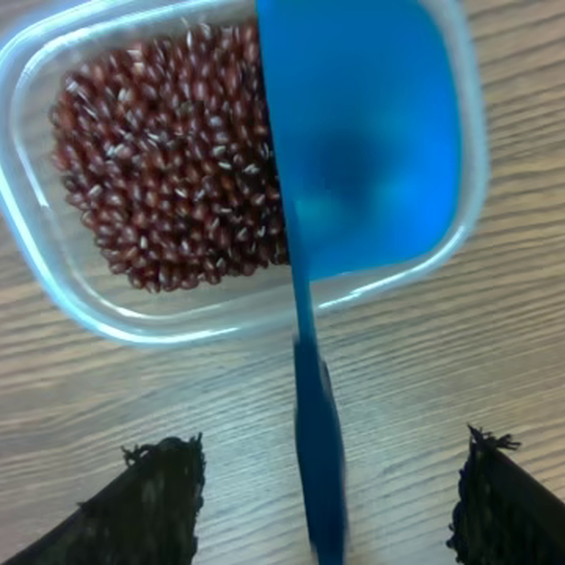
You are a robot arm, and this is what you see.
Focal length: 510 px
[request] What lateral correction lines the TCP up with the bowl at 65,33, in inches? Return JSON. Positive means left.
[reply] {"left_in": 3.2}
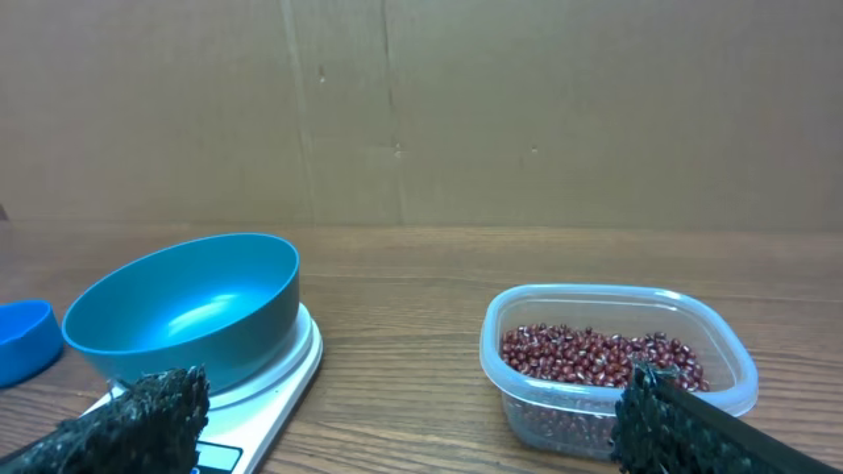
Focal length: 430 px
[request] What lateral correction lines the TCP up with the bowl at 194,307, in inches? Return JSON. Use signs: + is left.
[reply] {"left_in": 8.3}
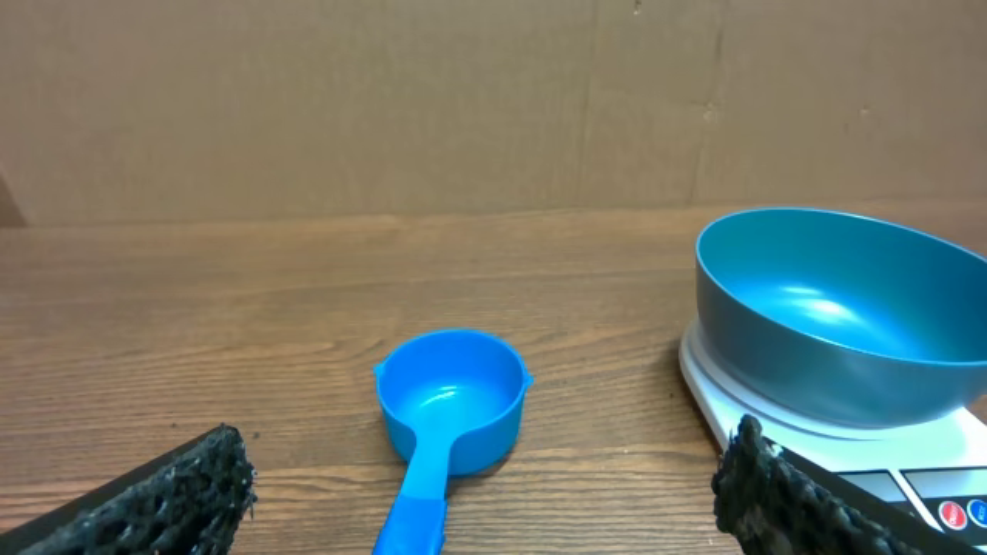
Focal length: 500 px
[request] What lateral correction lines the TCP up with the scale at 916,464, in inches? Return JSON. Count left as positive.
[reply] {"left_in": -9.0}
